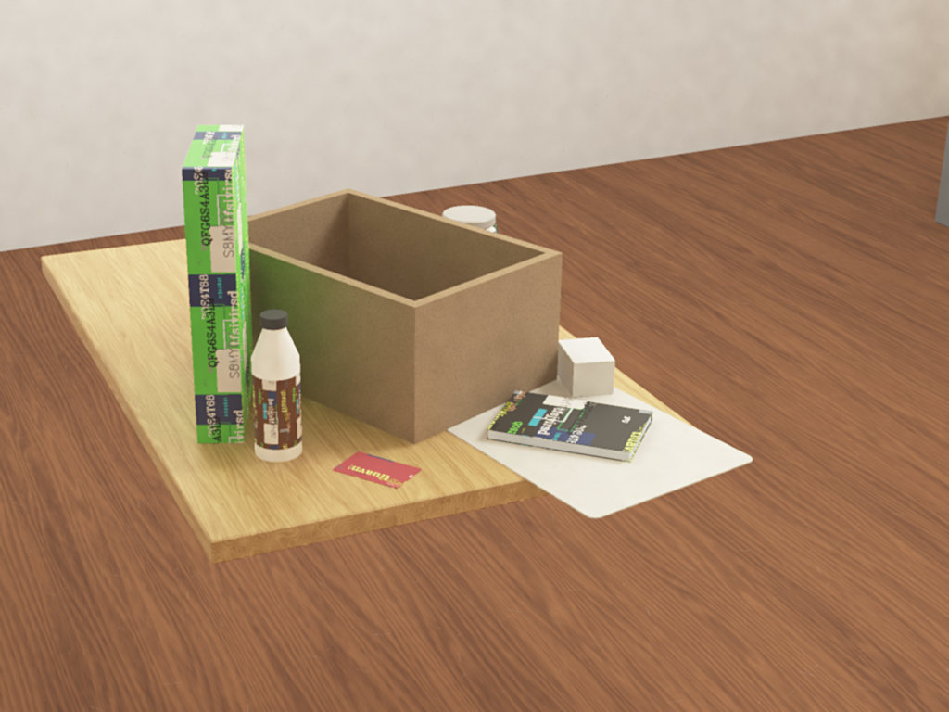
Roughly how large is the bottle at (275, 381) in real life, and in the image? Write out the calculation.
Physical size ≈ 17.4 cm
Edge pixels: (273, 309), (279, 460)
Size in pixels = √((279 − 273)² + (460 − 309)²) = 151 px
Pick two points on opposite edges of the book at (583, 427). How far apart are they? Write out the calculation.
Physical size ≈ 17.4 cm
Edge pixels: (498, 414), (643, 437)
Size in pixels = √((643 − 498)² + (437 − 414)²) = 147 px
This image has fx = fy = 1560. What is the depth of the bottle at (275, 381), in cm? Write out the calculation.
Distance from the camera = focal length × physical size / size in pixels = 1560 × 17.4 / 151 = 179.8 cm
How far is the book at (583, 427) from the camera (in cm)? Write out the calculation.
Distance from the camera = focal length × physical size / size in pixels = 1560 × 17.4 / 147 = 184.7 cm
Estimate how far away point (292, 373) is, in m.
1.727
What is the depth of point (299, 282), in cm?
186.1
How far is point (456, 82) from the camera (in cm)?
512.5
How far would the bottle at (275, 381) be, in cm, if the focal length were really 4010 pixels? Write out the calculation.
Distance from the camera = focal length × physical size / size in pixels = 4010 × 17.4 / 151 = 462.1 cm
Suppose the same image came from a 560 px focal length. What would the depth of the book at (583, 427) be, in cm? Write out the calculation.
Distance from the camera = focal length × physical size / size in pixels = 560 × 17.4 / 147 = 66.3 cm
